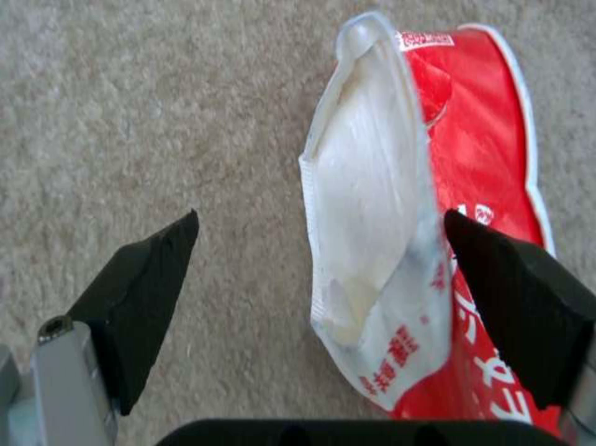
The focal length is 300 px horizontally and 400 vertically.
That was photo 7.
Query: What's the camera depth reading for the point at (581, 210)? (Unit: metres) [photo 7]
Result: 0.141 m
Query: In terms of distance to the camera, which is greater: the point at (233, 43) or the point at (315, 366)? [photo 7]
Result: the point at (233, 43)
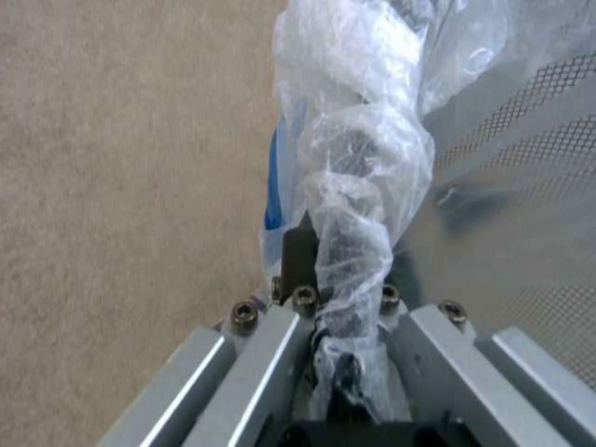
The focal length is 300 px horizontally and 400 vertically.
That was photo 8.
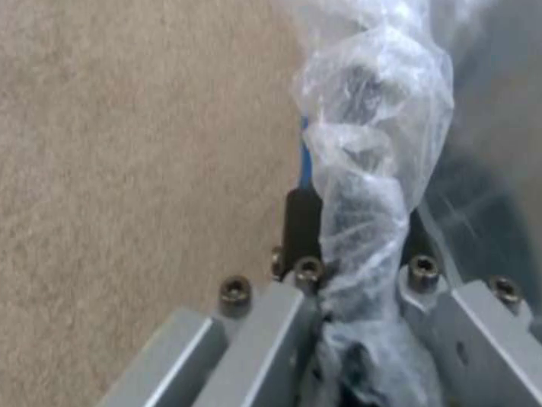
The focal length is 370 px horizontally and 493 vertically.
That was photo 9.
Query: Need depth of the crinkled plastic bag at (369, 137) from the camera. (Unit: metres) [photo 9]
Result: 0.107 m
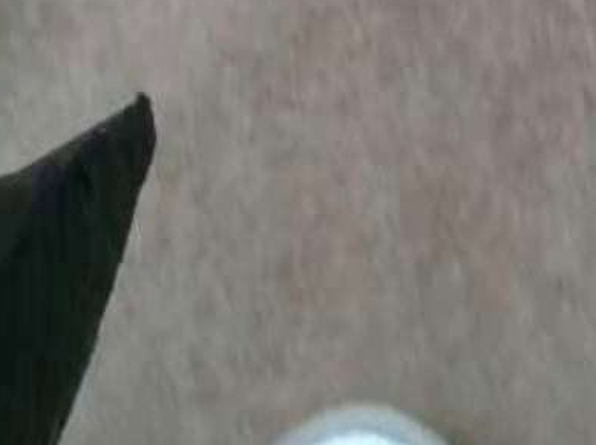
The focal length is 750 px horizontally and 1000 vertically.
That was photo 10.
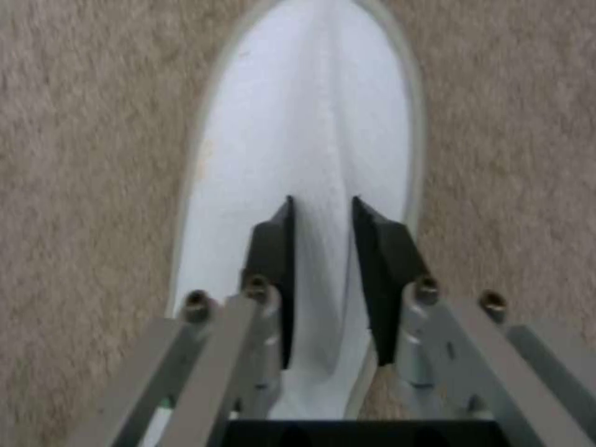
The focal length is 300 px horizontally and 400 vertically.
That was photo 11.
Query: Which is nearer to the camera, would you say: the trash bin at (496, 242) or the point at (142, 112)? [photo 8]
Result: the trash bin at (496, 242)
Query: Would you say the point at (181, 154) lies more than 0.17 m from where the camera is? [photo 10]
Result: yep
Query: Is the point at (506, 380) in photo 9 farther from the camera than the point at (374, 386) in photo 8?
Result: nope
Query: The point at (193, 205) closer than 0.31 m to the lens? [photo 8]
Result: nope
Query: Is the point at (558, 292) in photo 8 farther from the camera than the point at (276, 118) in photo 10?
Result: nope
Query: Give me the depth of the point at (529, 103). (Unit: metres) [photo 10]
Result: 0.296 m
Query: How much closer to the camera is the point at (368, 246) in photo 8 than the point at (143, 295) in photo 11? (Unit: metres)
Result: 0.058 m
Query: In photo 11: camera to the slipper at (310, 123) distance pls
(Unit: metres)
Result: 0.139 m
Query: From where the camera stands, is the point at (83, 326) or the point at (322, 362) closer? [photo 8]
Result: the point at (322, 362)
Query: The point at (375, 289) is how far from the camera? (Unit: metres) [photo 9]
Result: 0.100 m
